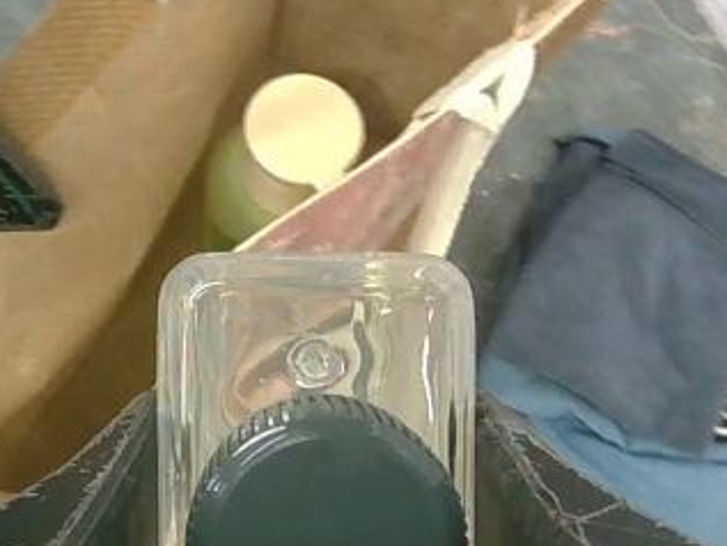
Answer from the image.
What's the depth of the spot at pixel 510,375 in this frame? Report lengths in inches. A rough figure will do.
20 inches
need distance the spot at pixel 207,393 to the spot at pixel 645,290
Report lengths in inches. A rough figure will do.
16 inches
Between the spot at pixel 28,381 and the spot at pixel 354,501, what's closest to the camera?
the spot at pixel 354,501
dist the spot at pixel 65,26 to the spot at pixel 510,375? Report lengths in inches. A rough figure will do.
12 inches
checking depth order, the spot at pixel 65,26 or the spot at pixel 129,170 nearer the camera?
the spot at pixel 65,26
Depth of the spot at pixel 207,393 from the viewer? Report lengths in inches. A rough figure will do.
6 inches
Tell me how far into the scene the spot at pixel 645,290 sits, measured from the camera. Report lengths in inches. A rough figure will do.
20 inches
